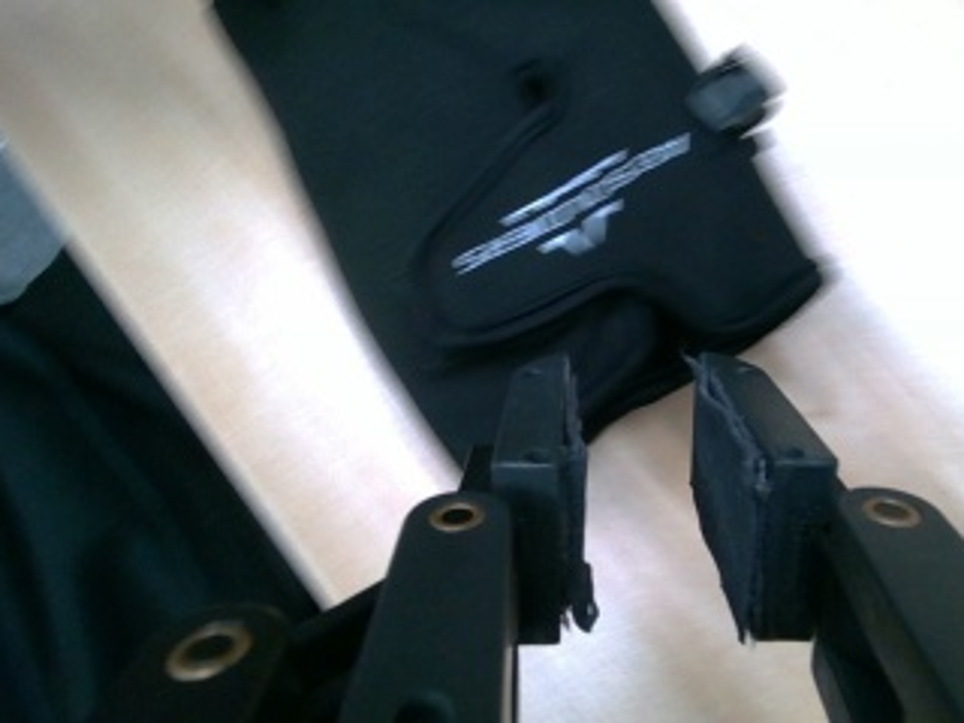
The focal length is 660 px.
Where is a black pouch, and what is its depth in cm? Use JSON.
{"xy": [552, 221], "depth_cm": 14.0}
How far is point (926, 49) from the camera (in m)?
0.16
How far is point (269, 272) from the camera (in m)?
0.18
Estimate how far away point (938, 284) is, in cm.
14.7
